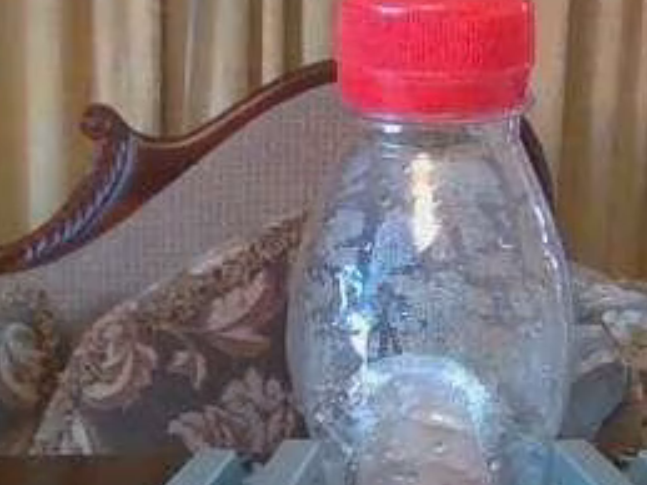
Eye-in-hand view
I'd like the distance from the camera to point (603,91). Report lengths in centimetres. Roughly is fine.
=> 234 cm
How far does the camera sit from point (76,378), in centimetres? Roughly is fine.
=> 147 cm
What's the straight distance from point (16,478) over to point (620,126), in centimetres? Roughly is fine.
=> 210 cm
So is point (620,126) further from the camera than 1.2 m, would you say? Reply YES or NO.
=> YES
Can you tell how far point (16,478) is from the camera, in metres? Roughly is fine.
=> 0.53 m
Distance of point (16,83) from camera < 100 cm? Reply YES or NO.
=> NO
